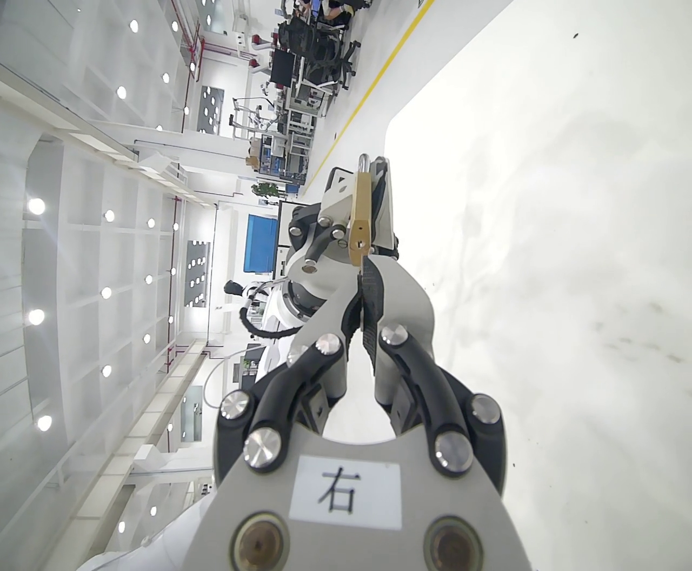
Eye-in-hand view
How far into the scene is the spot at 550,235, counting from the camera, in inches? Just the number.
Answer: 9.0
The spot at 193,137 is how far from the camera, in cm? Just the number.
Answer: 408.6
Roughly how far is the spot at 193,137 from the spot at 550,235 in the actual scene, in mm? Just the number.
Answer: 5183
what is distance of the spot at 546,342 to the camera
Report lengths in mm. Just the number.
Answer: 228
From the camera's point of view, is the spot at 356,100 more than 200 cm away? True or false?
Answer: true
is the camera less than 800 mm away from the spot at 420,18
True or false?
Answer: false
